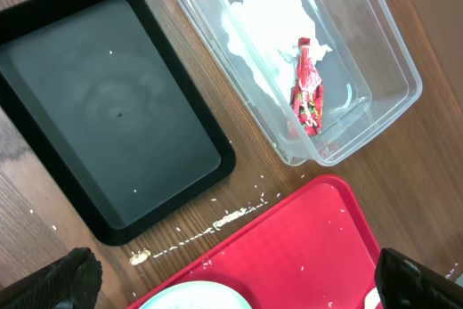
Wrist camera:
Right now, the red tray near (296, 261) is 14.4 inches from the gripper tips.
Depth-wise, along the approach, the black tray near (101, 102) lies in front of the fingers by 10.9 inches.
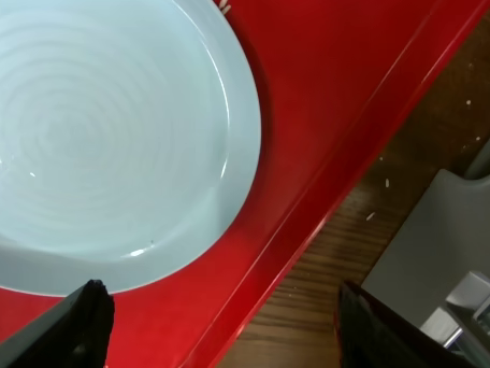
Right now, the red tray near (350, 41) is 5.6 inches from the gripper tips.
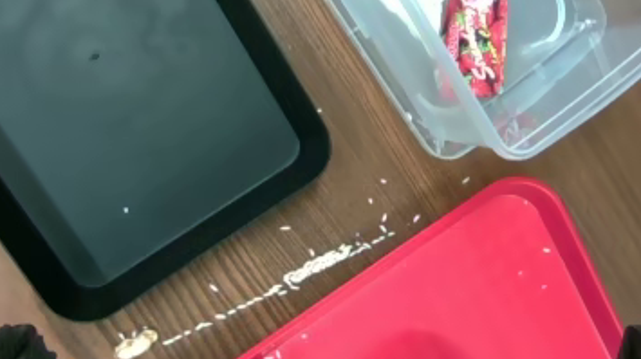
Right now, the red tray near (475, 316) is 14.5 inches from the gripper tips.
